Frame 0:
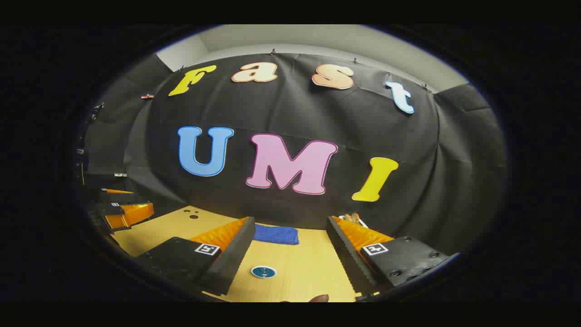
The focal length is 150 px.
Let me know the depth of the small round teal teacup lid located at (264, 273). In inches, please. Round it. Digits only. 16
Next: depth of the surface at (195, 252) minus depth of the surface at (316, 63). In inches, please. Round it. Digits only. -22
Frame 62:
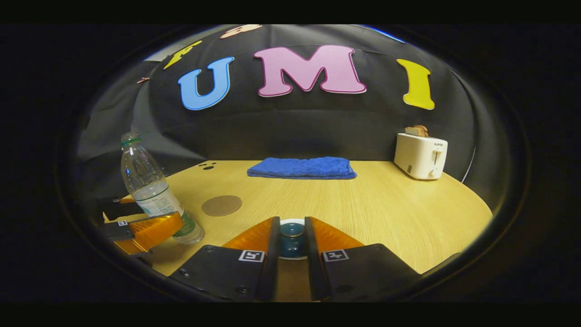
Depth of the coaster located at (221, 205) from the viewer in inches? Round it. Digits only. 12
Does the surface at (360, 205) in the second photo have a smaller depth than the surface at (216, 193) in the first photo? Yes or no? Yes
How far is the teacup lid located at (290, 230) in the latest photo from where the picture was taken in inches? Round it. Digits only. 5
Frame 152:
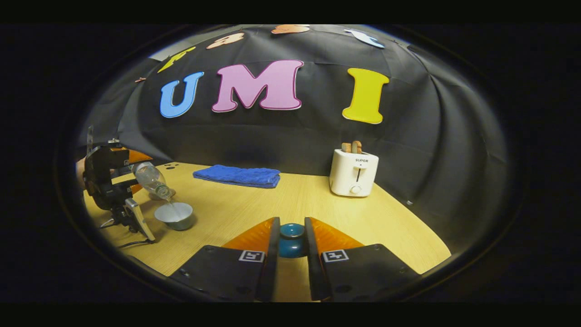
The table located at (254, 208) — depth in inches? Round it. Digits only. 13
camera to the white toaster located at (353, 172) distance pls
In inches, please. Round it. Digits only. 15
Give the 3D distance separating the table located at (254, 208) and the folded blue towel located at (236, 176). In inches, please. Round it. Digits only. 9
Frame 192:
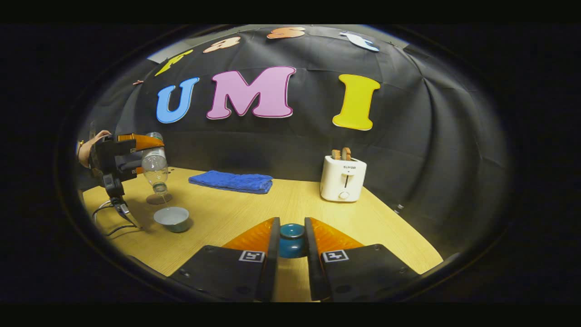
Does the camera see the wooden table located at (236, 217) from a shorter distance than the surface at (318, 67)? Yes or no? Yes
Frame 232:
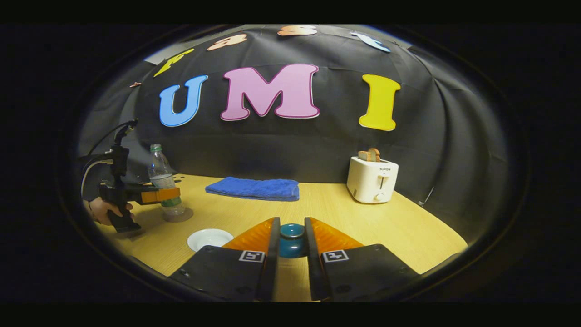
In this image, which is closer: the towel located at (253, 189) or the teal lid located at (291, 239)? teal lid
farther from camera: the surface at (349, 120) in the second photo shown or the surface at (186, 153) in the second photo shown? surface at (186, 153) in the second photo shown
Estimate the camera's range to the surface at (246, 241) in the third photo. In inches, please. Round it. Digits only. 4
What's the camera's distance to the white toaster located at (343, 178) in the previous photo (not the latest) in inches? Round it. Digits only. 16
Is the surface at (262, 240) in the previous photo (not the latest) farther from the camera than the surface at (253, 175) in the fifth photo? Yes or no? No
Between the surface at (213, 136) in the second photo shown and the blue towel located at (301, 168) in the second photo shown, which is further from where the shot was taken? surface at (213, 136) in the second photo shown
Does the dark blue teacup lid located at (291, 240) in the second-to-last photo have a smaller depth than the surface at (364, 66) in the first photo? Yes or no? Yes
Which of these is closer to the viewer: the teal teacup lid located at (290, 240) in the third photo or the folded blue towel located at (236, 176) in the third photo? teal teacup lid
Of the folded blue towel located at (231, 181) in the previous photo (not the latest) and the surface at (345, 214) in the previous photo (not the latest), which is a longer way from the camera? folded blue towel located at (231, 181) in the previous photo (not the latest)
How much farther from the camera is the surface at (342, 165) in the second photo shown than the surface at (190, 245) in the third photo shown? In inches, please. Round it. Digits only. 12
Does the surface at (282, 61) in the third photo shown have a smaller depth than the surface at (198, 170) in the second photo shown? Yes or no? Yes
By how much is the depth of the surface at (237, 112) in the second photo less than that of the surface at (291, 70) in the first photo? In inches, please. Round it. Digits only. 4
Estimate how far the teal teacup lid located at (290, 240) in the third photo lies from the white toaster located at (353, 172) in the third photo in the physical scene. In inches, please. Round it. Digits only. 13
